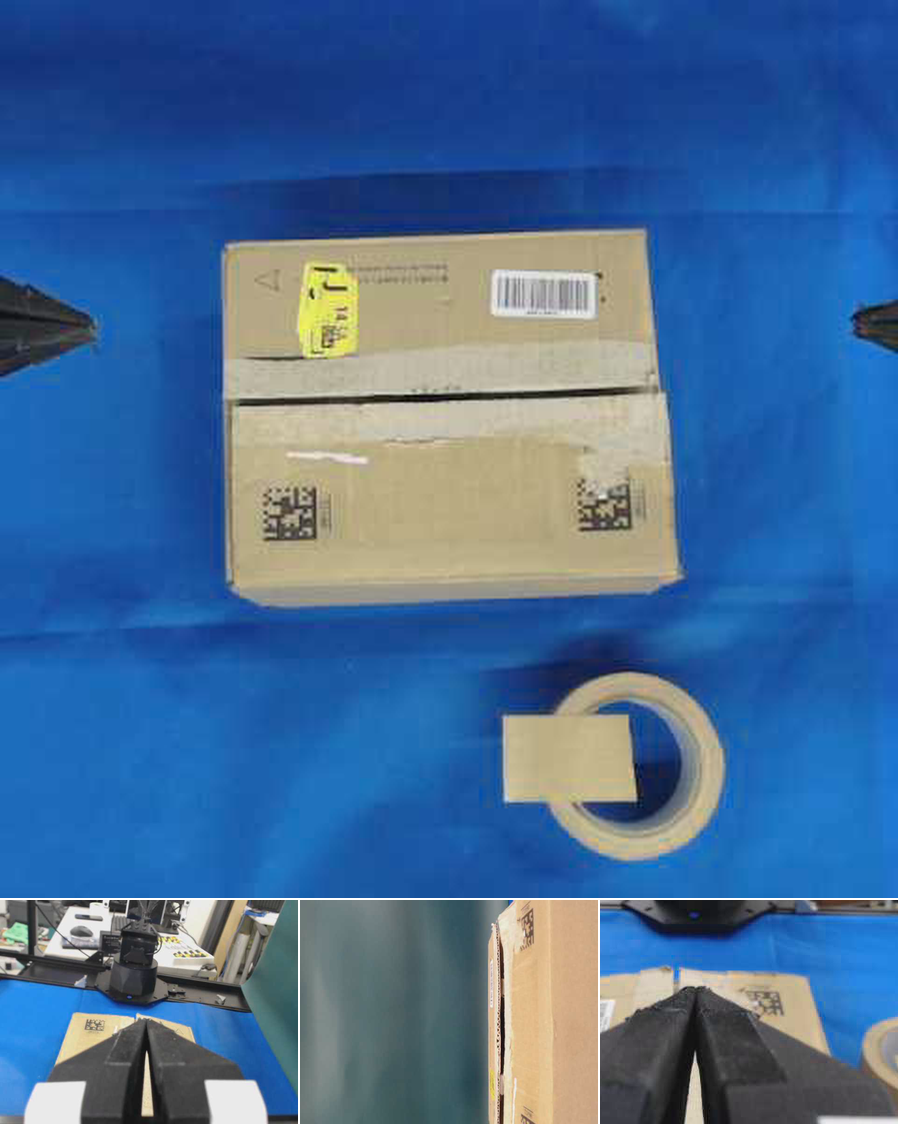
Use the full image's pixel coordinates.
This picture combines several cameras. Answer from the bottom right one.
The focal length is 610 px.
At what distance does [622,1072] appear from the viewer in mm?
80

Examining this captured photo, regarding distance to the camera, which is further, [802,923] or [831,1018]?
[802,923]

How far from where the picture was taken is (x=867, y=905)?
0.859m

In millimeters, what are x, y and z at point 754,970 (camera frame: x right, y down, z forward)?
(7, -48, 701)

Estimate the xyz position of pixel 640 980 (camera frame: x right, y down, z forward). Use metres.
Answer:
(-0.082, -0.024, 0.460)

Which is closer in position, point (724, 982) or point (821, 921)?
point (724, 982)

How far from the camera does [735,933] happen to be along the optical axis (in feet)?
2.491

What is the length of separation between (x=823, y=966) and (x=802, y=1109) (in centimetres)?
65.1

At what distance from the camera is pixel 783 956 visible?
725 millimetres

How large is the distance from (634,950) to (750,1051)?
2.105 ft

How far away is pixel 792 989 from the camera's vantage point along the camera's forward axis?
0.477m

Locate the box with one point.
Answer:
(634, 1005)

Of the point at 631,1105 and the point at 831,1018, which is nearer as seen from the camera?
the point at 631,1105

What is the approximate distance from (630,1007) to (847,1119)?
0.377 m

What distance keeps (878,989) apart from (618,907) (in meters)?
0.351

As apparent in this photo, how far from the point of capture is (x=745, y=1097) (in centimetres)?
7.4

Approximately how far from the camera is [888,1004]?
25.98 inches

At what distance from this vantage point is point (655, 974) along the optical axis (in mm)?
464
